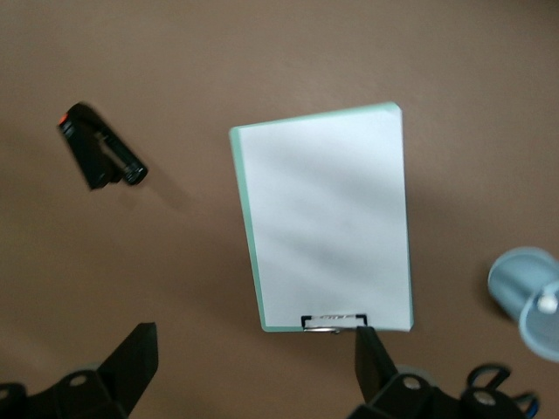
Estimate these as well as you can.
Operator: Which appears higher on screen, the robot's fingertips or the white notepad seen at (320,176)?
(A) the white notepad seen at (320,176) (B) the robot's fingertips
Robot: A
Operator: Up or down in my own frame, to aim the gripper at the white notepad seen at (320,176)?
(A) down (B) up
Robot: B
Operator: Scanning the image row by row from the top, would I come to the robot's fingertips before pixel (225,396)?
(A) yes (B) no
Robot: A
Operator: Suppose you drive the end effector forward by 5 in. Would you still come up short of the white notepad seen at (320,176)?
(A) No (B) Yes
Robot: B
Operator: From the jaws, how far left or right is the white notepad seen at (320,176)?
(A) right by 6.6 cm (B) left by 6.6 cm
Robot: A
